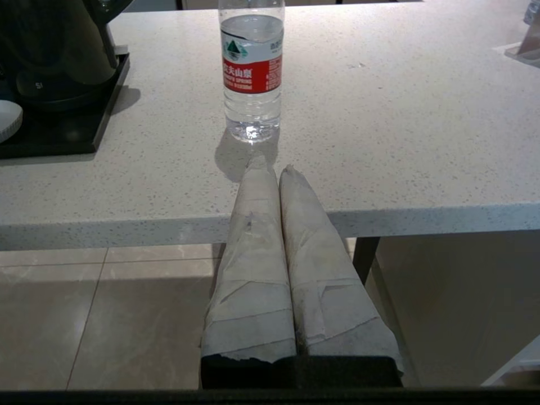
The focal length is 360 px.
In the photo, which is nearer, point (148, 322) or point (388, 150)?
point (388, 150)

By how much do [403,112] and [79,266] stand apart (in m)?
1.284

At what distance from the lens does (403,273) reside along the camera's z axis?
115.7 cm

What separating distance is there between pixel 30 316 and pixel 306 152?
1245 millimetres

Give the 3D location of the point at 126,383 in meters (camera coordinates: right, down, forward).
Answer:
(-0.426, 0.539, 1.043)

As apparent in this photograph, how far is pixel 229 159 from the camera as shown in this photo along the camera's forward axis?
14.17 inches

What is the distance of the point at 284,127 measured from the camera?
399mm

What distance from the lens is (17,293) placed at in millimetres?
1222

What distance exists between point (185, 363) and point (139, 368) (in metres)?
0.141

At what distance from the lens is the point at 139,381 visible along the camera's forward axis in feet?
3.457

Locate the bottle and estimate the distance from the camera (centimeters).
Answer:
[251, 67], 33.6 centimeters

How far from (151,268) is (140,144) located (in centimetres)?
104.2

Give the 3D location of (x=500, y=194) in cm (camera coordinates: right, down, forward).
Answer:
(20.0, -0.7, 32.7)

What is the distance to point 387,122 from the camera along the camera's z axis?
411 millimetres

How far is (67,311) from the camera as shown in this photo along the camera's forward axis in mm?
1187

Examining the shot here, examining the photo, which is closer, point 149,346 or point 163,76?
point 163,76

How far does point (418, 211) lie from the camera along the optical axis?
31.6cm
